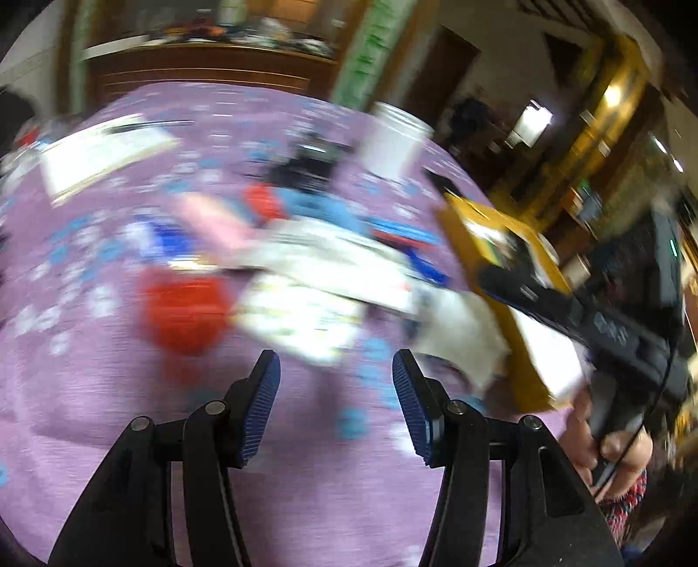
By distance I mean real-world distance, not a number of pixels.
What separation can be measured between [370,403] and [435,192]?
0.400m

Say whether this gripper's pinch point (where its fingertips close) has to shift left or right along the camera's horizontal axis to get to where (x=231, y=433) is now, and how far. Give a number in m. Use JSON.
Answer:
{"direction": "left", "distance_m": 0.032}

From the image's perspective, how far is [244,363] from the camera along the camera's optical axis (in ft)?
0.546

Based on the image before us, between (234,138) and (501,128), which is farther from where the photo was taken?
(501,128)

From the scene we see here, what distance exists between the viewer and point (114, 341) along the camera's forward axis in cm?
13.6

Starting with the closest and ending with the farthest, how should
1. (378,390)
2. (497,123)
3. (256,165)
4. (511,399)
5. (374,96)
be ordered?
1. (378,390)
2. (511,399)
3. (256,165)
4. (374,96)
5. (497,123)

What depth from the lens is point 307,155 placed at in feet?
0.865

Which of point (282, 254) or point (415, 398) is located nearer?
point (415, 398)

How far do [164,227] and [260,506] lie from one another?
20.0 cm

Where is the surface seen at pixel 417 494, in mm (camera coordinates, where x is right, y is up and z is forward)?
(59, -149, 142)

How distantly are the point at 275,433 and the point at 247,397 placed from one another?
0.078 m

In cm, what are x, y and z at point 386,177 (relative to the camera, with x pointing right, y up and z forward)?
(8.2, 17.2, 39.8)

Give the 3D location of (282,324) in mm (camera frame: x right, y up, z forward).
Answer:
(-33, -24, 166)

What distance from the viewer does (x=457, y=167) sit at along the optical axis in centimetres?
61.3

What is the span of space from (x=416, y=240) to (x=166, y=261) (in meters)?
0.220

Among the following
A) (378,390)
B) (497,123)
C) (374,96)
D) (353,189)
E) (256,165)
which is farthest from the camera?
(497,123)

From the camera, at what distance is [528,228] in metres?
0.417

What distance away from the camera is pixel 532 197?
1.619 m

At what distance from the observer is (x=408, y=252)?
25.8 cm

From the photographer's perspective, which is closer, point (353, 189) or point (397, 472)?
point (397, 472)

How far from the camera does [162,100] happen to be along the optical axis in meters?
0.367

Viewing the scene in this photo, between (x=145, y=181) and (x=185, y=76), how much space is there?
3.213 ft

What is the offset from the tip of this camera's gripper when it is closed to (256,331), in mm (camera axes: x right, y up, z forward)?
(-49, 6, 32)

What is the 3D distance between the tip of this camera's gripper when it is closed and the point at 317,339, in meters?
0.037

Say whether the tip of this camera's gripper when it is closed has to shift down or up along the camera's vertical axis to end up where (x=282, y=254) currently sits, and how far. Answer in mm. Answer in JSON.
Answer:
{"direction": "up", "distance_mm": 54}

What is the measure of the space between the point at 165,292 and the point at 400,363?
0.139m

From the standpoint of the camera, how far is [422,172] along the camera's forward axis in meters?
0.489
